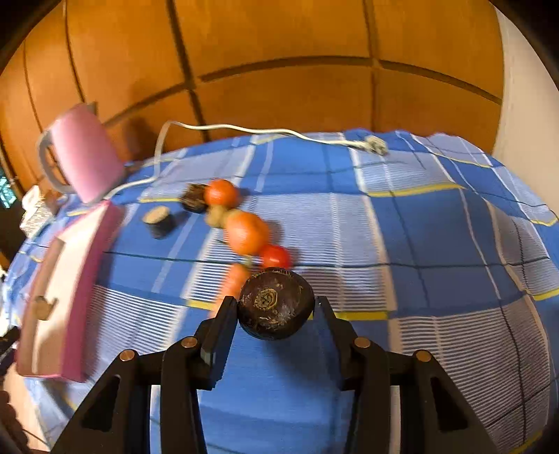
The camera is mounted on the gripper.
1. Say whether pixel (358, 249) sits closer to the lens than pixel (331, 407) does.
No
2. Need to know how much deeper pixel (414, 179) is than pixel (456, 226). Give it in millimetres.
41
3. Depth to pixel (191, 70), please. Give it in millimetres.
325
